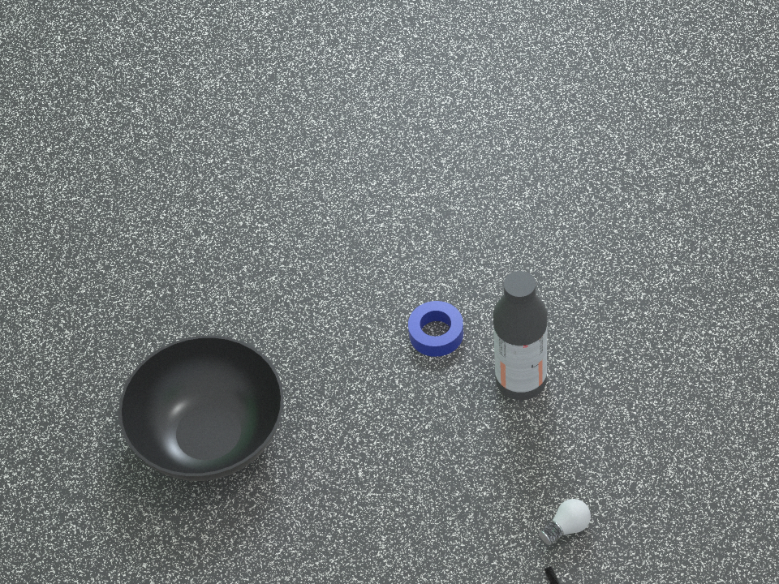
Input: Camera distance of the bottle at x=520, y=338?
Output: 1.87 metres
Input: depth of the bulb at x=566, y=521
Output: 1.85 metres
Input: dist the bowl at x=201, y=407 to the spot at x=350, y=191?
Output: 0.31 metres
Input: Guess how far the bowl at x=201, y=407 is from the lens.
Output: 1.98 metres
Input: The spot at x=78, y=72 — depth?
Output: 2.26 metres
